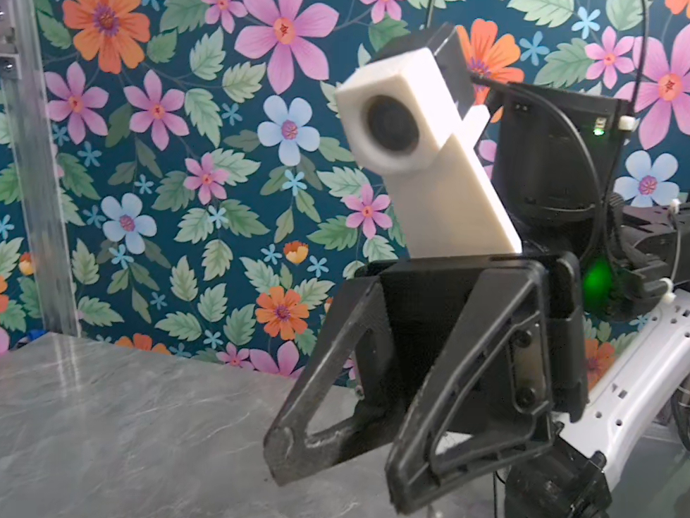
Between the point at <22, 388> and the point at <435, 437>, the lens is nearest to the point at <435, 437>.
Measured point to point, the point at <435, 437> and the point at <164, 463> are 536 millimetres apart.
From the lens, the point at <392, 481> is about 125 millimetres away.
The range from the camera to the point at <332, 37> is 655 millimetres.
The depth of the point at <164, 463> is 585 millimetres.
The point at <28, 42> is at a depth of 766 millimetres.
